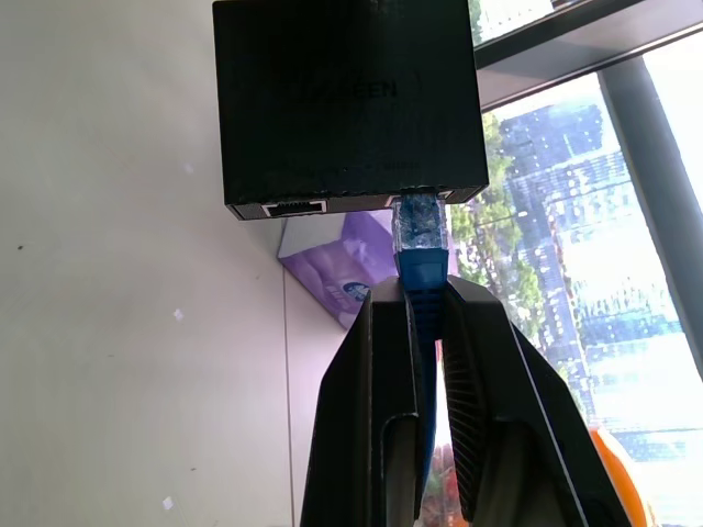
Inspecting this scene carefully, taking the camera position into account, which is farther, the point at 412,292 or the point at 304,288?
the point at 304,288

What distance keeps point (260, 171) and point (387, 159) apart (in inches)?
1.00

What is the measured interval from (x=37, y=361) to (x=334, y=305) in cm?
27.9

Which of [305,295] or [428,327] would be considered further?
[305,295]

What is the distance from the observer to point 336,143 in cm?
8.7

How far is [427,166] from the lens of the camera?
87 millimetres

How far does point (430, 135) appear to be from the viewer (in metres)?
0.088

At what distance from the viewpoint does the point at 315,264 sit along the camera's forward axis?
369 mm

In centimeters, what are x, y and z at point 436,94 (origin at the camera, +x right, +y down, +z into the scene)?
(1.9, -3.5, 8.9)

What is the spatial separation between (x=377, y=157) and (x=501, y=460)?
0.058m

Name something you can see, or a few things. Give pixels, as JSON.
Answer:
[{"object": "blue Ethernet cable", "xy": [421, 248]}]

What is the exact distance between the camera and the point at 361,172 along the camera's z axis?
3.43 inches

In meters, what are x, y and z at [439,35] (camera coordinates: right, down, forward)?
(0.020, -0.048, 0.091)

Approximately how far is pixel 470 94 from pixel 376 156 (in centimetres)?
2.4

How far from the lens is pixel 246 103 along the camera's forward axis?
0.088 metres

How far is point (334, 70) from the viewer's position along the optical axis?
0.291 ft

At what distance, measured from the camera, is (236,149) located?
0.088m
